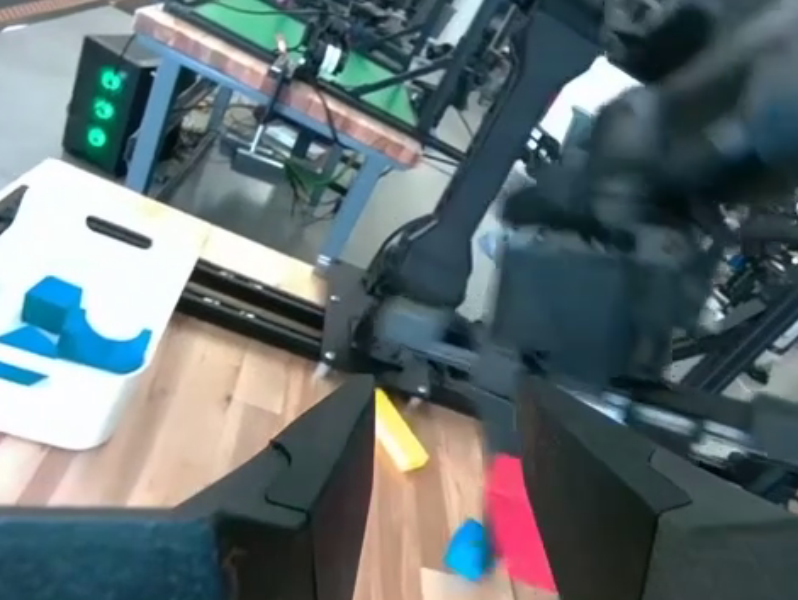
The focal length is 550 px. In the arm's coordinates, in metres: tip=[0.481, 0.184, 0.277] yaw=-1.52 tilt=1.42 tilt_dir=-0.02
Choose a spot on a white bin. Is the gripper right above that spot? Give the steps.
White bin: pixel (58, 412)
Where the gripper would land: below the picture
Error right in the picture ≈ -0.140 m
Error up in the picture ≈ 0.184 m
Picture right, in the arm's axes = (cos(yaw), sin(yaw)) = (cos(-1.52), sin(-1.52)) = (0.051, -0.999)
Picture up, in the arm's axes = (-sin(yaw), cos(yaw)) = (0.999, 0.051)
Move = error right · picture right + error up · picture up = -0.140 · (0.051, -0.999) + 0.184 · (0.999, 0.051) = (0.177, 0.149) m
Goal = tip + move = (0.481, 0.184) + (0.177, 0.149) = (0.658, 0.333) m
Distance to move = √(0.177² + 0.149²) = 0.231 m
Lined up (within 0.02 m)? 0.231 ≥ 0.02, so no
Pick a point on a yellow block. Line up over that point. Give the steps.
Yellow block: pixel (398, 441)
Where the gripper would land: below the picture
Error right in the picture ≈ 0.113 m
Error up in the picture ≈ 0.305 m
Picture right, in the arm's axes = (cos(yaw), sin(yaw)) = (cos(-1.52), sin(-1.52)) = (0.051, -0.999)
Picture up, in the arm's axes = (-sin(yaw), cos(yaw)) = (0.999, 0.051)
Move = error right · picture right + error up · picture up = 0.113 · (0.051, -0.999) + 0.305 · (0.999, 0.051) = (0.310, -0.097) m
Goal = tip + move = (0.481, 0.184) + (0.310, -0.097) = (0.791, 0.087) m
Distance to move = √(0.310² + (-0.097)²) = 0.325 m
Lined up before moving (within 0.02 m)? 0.325 ≥ 0.02, so no
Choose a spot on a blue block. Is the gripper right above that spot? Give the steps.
Blue block: pixel (51, 300)
Where the gripper would land: below the picture
Error right in the picture ≈ -0.197 m
Error up in the picture ≈ 0.279 m
Picture right, in the arm's axes = (cos(yaw), sin(yaw)) = (cos(-1.52), sin(-1.52)) = (0.051, -0.999)
Picture up, in the arm's axes = (-sin(yaw), cos(yaw)) = (0.999, 0.051)
Move = error right · picture right + error up · picture up = -0.197 · (0.051, -0.999) + 0.279 · (0.999, 0.051) = (0.269, 0.211) m
Goal = tip + move = (0.481, 0.184) + (0.269, 0.211) = (0.750, 0.395) m
Distance to move = √(0.269² + 0.211²) = 0.342 m
Lined up (within 0.02 m)? 0.342 ≥ 0.02, so no
